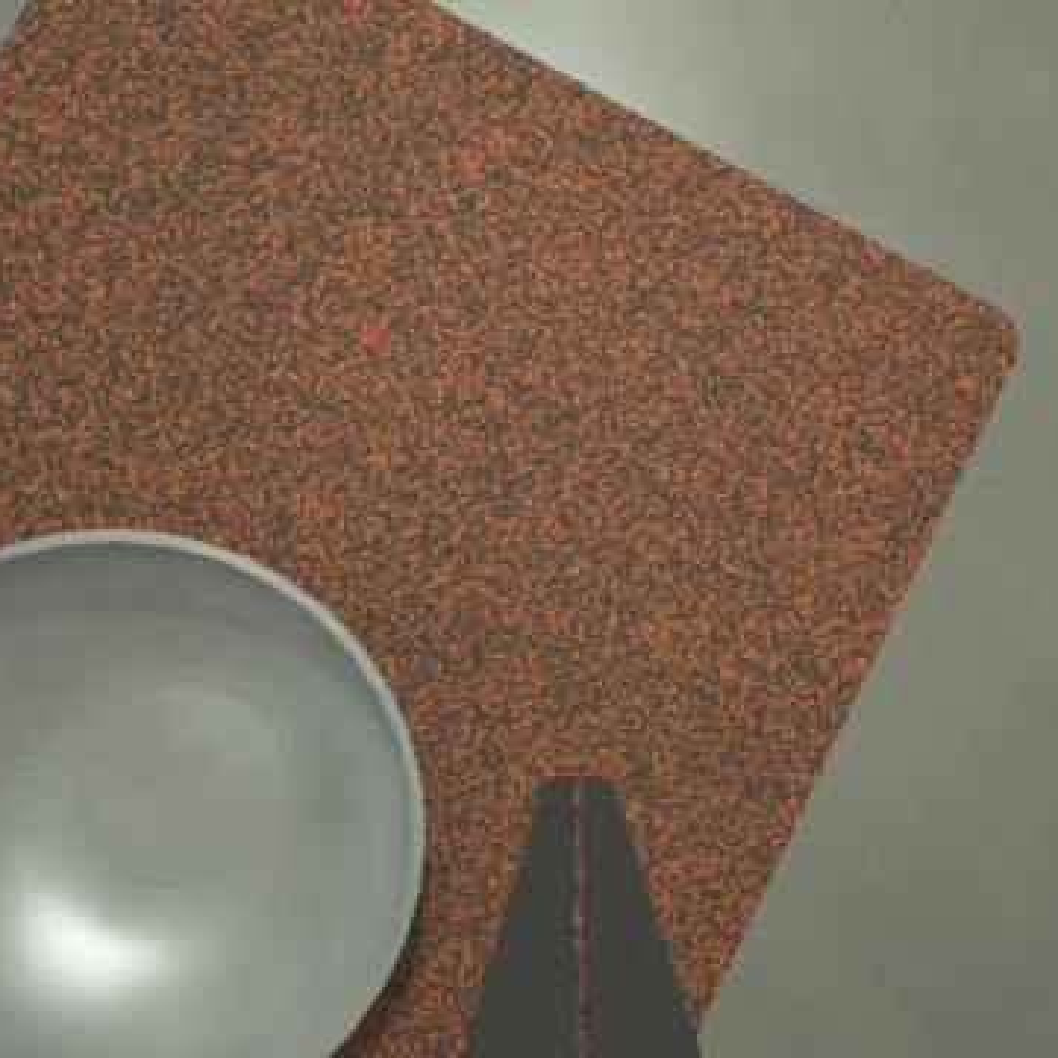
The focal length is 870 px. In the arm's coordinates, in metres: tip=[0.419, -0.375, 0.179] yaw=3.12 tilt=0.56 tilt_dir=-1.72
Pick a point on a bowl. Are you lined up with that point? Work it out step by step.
Bowl: pixel (101, 812)
Spot straight below the gripper: (535, 646)
Error right in the image ≈ -0.129 m
Error up in the image ≈ -0.046 m
Image right, in the arm's axes = (cos(yaw), sin(yaw)) = (cos(3.12), sin(3.12)) = (-1.000, 0.022)
Image up, in the arm's axes = (-sin(yaw), cos(yaw)) = (-0.022, -1.000)
Move = error right * image right + error up * image up = -0.129 * (-1.000, 0.022) + (-0.046) * (-0.022, -1.000) = (0.130, 0.043) m
Target = tip + move = (0.419, -0.375) + (0.130, 0.043) = (0.549, -0.332) m
Length of the move = sqrt(0.130^2 + 0.043^2) = 0.137 m
Lined up (within 0.02 m)? 0.137 >= 0.02, so no
